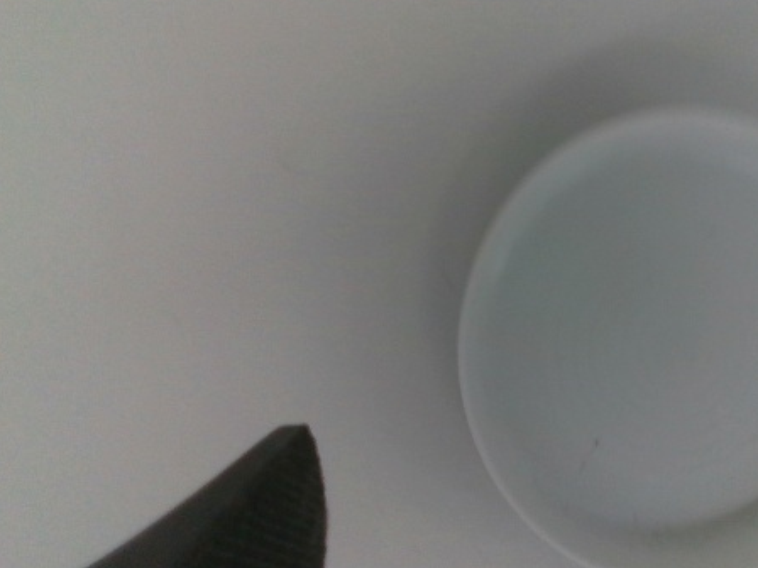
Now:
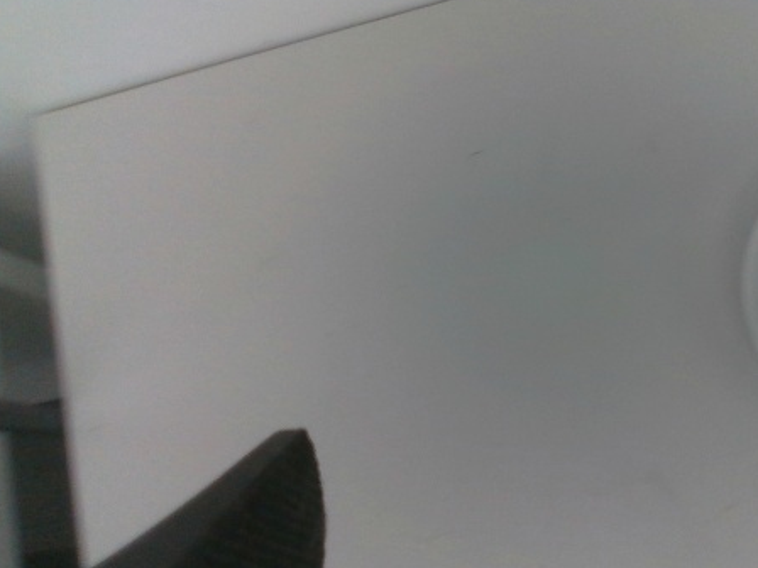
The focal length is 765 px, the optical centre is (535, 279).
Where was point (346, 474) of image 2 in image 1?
out of view
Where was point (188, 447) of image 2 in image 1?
out of view
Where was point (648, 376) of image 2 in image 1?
[344, 548]
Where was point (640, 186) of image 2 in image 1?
[279, 252]
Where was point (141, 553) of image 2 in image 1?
on the gripper
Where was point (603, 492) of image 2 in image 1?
out of view
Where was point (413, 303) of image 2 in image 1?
out of view
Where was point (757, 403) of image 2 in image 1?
[503, 545]
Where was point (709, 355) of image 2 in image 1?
[428, 494]
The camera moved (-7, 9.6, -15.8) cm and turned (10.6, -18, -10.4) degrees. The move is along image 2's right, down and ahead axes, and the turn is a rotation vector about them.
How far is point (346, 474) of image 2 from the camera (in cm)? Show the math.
In image 1: out of view, so can't triangulate
Estimated depth ≈ 44.6 cm
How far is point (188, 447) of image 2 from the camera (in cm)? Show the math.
In image 1: out of view, so can't triangulate
Estimated depth ≈ 45.8 cm
